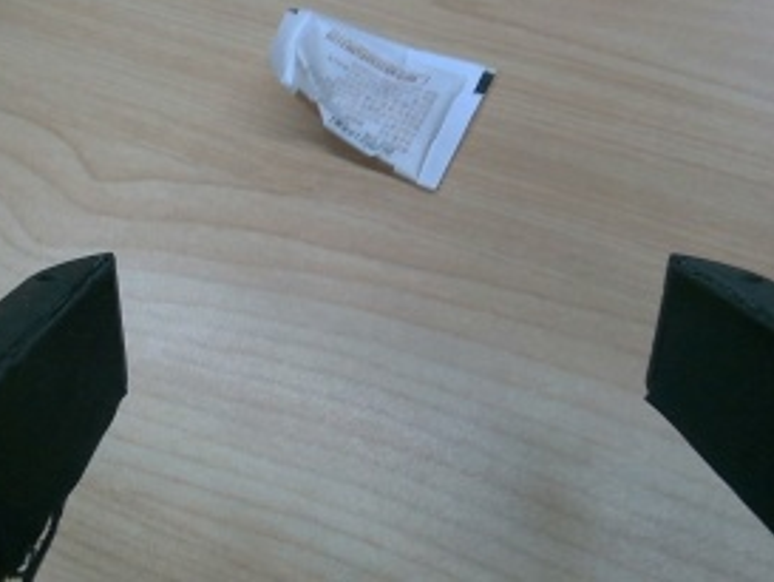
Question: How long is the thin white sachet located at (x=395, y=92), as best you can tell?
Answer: 6.1 centimetres end to end.

